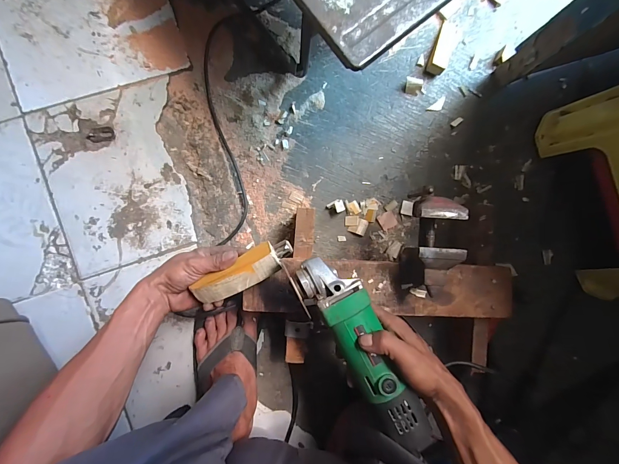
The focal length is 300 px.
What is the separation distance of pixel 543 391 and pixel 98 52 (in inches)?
40.02

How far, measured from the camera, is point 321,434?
0.55 meters

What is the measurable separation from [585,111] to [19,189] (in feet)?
3.13

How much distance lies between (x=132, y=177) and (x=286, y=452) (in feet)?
1.65

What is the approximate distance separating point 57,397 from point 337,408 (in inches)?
16.46

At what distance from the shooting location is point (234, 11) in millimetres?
545

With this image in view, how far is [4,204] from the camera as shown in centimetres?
50.7

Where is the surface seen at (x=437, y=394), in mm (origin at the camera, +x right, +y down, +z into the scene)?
(149, 187, 352)

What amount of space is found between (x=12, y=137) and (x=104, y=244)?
0.23 metres

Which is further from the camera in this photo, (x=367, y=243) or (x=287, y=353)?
(x=367, y=243)

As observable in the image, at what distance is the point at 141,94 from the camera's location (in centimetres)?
53.2

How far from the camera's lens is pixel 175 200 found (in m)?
0.54

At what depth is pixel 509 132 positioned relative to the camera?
1.902ft

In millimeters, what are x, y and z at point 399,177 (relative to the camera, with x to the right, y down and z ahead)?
(169, -102, 570)

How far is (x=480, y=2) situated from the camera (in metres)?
0.57

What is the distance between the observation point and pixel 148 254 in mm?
531

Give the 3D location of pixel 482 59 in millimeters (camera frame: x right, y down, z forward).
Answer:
(329, -328, 576)

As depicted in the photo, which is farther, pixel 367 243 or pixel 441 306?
pixel 367 243

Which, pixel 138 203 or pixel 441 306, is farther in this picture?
pixel 138 203

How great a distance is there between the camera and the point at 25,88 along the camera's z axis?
0.52m

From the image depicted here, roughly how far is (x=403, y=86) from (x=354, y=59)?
0.958ft
